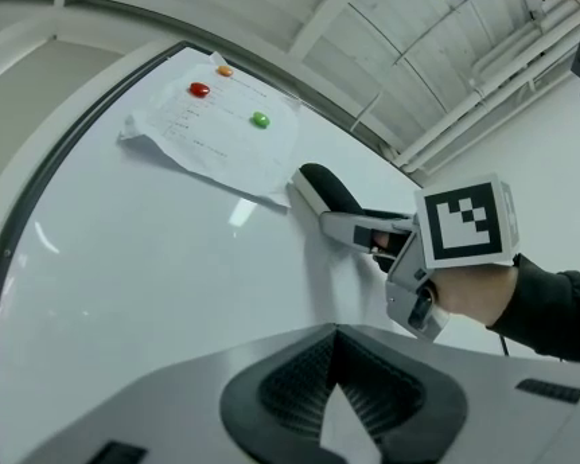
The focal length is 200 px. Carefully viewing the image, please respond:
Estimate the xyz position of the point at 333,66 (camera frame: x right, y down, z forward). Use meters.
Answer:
(0.261, -1.234, 1.235)

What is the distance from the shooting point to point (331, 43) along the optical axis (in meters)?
1.095

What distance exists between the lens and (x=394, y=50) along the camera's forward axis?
42.21 inches

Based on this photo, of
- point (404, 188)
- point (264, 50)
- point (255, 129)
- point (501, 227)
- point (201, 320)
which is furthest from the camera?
point (264, 50)

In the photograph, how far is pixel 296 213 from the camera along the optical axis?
25.1 cm

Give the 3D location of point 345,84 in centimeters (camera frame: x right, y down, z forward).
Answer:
(38.1, -117.0, 134.0)

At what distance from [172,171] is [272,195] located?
0.359 ft

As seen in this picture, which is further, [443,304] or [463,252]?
[443,304]

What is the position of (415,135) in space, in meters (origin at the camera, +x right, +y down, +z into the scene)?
(1.228, -1.007, 1.678)

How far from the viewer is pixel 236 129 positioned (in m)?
0.268

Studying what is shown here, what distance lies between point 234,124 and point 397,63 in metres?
1.703

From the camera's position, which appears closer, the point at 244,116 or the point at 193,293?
the point at 193,293

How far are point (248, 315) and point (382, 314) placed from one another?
0.176 meters

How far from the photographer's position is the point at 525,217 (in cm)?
87.9

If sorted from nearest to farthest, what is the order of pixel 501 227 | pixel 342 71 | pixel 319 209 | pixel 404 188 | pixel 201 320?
1. pixel 501 227
2. pixel 201 320
3. pixel 319 209
4. pixel 404 188
5. pixel 342 71

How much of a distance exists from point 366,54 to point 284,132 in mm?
1503

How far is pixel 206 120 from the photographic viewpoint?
0.809ft

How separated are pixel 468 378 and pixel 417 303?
5.48 inches

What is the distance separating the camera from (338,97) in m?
1.287

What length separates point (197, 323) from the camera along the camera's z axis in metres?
0.143

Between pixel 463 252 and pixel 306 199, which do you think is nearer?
pixel 463 252

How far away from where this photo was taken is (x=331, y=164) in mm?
359

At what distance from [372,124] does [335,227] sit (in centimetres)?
164.8
